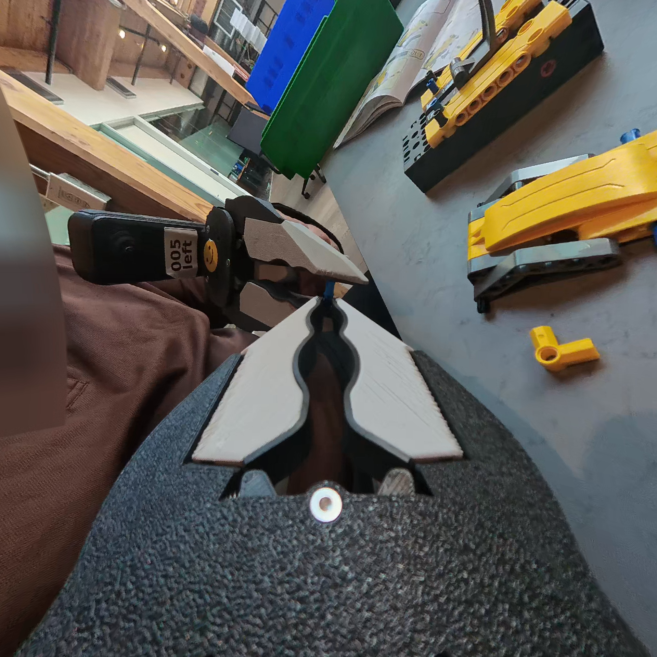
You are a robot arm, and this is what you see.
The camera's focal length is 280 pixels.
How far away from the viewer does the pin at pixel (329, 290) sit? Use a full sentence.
The estimated depth of the pin at pixel (329, 290) from the camera is 145 mm.
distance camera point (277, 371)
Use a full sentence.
The distance between the camera and point (277, 371) comes out to 88 mm.
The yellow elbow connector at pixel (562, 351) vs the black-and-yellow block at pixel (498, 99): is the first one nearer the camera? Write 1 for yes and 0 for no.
1
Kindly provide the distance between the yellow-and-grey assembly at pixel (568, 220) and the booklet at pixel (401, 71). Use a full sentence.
The segment joining the yellow-and-grey assembly at pixel (568, 220) and the booklet at pixel (401, 71) has a length of 324 mm.
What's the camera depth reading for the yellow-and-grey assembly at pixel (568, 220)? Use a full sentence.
From the viewpoint of this photo, the yellow-and-grey assembly at pixel (568, 220) is 104 mm away.
